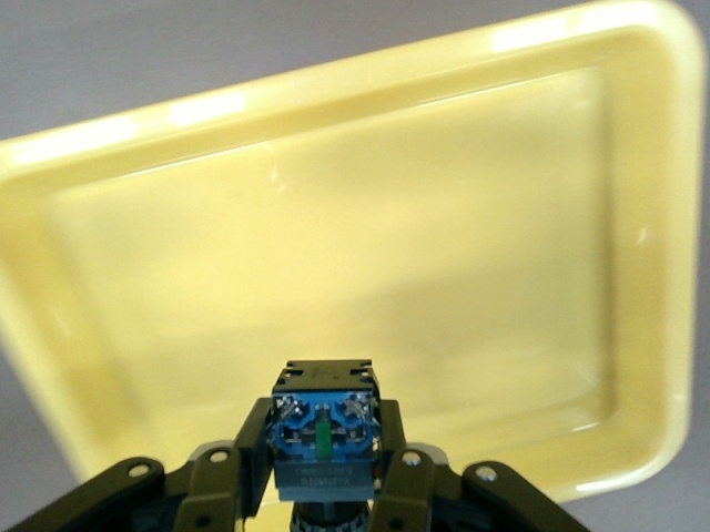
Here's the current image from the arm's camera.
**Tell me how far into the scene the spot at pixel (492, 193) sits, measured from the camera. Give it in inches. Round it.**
9 inches or so.

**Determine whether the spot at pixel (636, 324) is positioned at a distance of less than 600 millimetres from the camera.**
yes

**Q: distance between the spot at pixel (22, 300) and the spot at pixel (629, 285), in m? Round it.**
It's about 0.31 metres.

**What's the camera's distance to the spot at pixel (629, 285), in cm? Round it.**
Looks like 24 centimetres.

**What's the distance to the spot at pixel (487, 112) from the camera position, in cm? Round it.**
Somewhere near 21 centimetres.

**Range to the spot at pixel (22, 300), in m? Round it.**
It's about 0.20 metres away.

